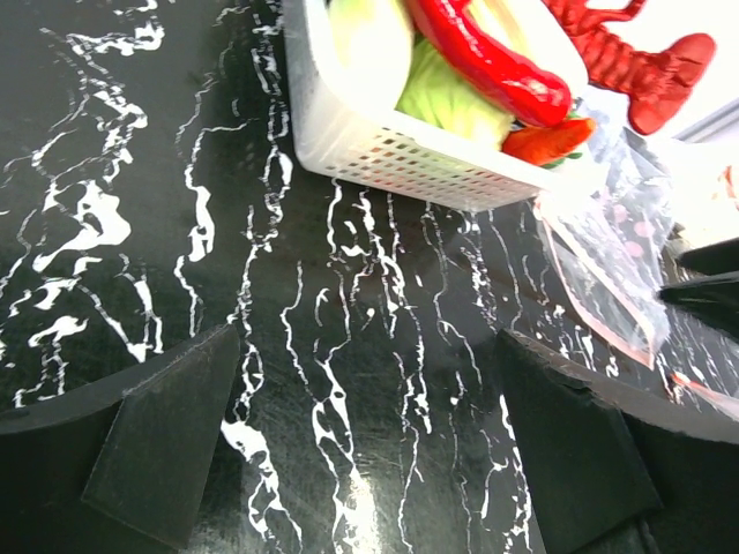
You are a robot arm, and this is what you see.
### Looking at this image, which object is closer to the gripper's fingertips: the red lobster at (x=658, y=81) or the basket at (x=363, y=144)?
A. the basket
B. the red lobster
A

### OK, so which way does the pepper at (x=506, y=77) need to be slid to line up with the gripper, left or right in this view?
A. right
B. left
B

